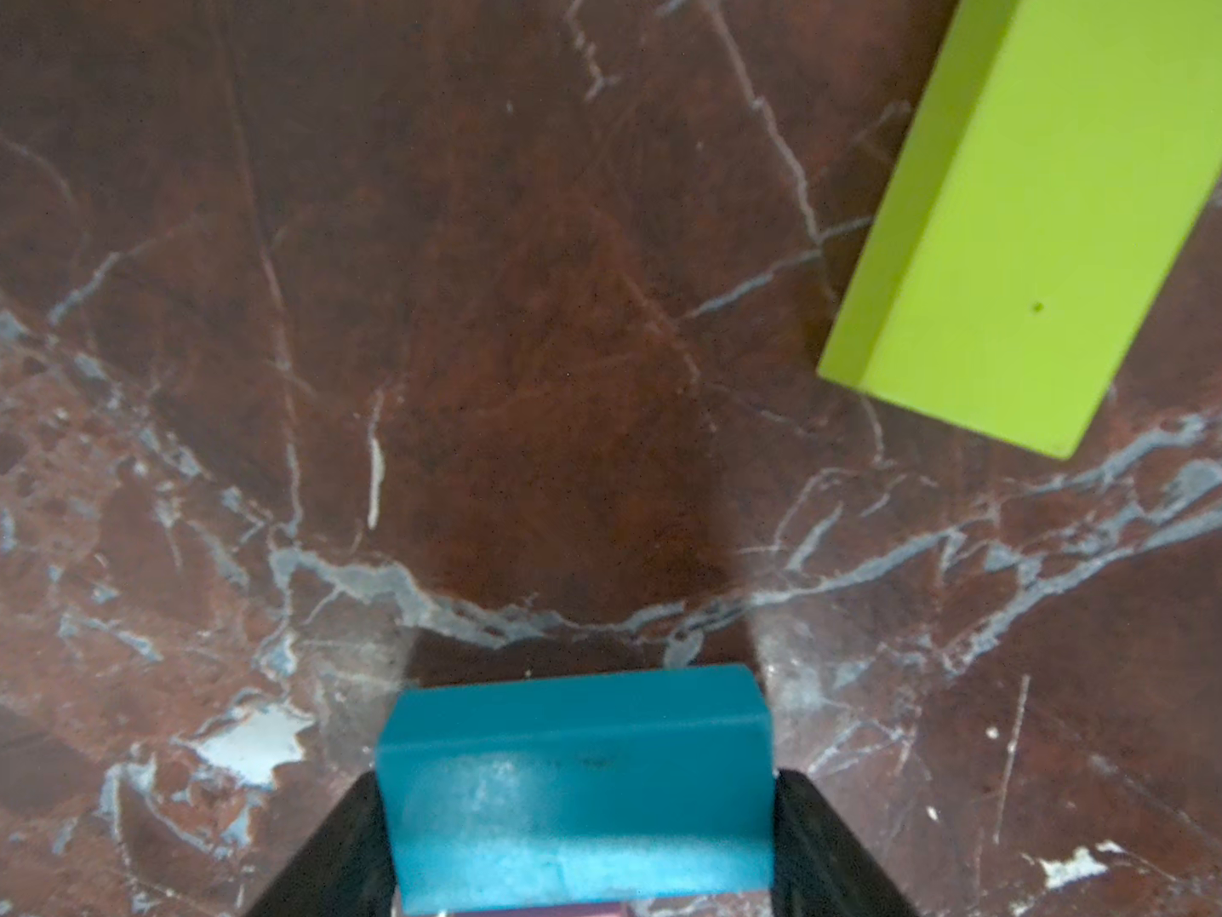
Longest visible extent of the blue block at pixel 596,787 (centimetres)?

Approximately 5.8 cm.

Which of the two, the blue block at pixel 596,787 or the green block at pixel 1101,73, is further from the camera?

The blue block.

